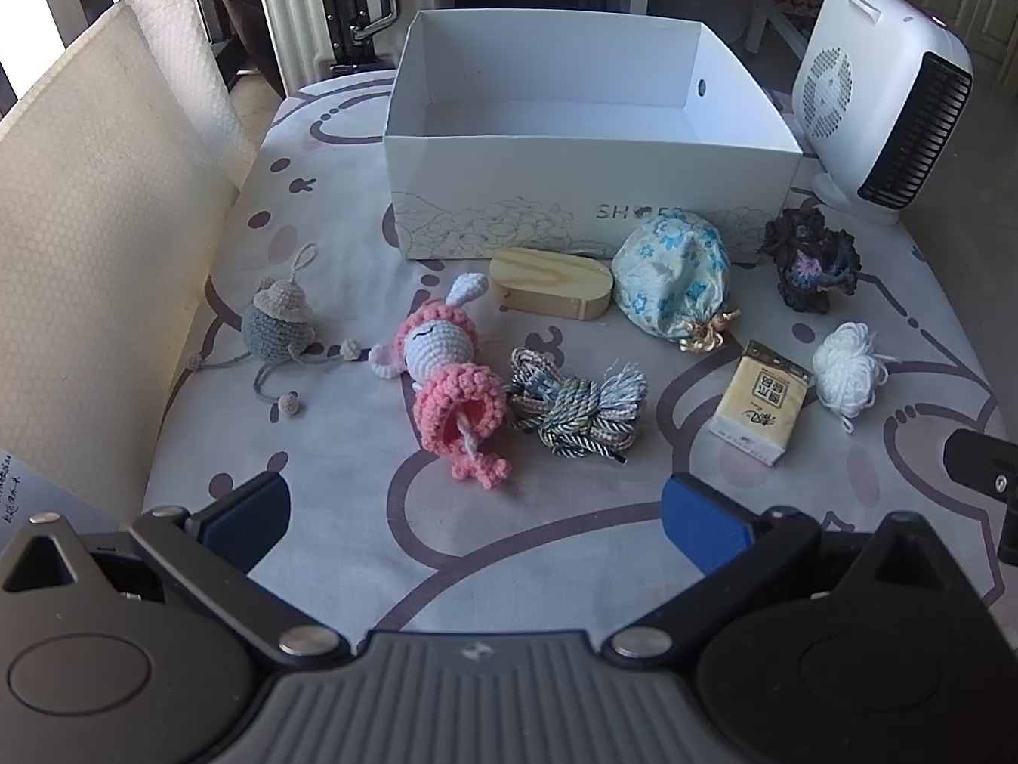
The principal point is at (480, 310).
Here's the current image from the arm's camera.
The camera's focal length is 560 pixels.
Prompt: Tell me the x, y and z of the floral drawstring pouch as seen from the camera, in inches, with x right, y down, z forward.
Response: 5.5, -1.8, 14.8

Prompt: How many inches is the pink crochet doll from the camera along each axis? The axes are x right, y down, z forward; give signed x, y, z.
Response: -0.6, 0.7, 12.2

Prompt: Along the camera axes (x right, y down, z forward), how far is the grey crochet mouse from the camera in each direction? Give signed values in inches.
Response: -5.3, -0.5, 14.6

